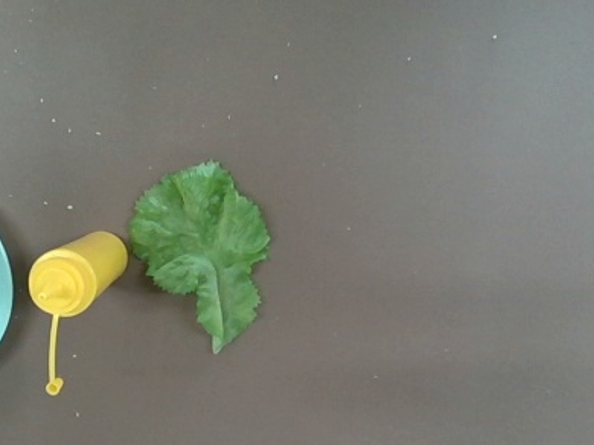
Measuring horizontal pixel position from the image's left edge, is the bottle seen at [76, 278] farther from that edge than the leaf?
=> no
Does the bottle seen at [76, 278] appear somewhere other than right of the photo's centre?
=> yes
